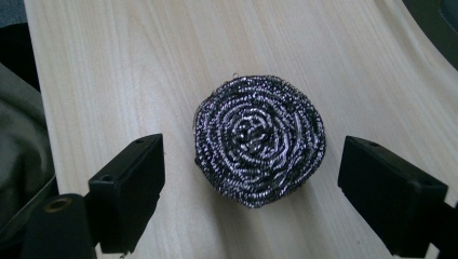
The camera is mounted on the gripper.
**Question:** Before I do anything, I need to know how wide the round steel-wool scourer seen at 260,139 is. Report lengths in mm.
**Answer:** Roughly 54 mm.

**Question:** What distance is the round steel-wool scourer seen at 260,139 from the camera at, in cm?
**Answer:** The depth is 9.5 cm.

